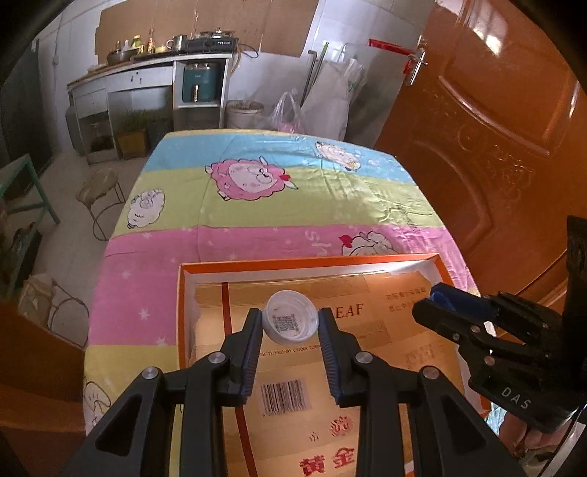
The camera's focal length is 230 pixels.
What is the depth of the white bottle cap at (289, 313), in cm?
12.7
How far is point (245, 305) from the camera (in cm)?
19.4
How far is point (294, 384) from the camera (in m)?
0.157
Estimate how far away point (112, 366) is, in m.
0.130
